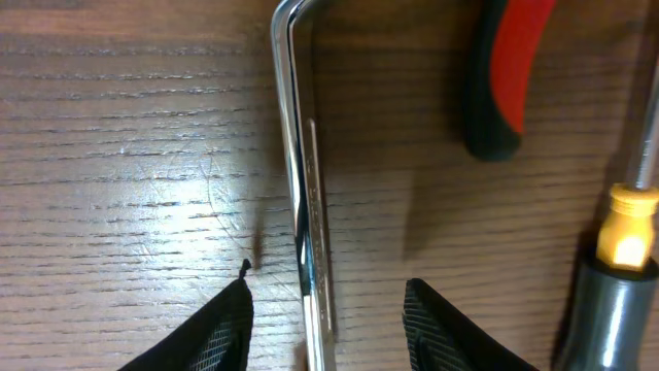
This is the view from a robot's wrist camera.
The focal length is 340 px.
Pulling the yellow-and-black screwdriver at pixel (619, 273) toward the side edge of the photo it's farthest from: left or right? Left
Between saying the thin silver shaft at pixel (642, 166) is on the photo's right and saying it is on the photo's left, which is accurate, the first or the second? The first
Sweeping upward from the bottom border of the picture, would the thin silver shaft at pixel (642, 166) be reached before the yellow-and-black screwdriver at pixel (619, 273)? No
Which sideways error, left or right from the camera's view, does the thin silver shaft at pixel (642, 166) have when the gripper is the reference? Right
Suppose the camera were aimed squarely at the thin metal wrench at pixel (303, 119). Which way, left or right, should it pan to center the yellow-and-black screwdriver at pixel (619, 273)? Right
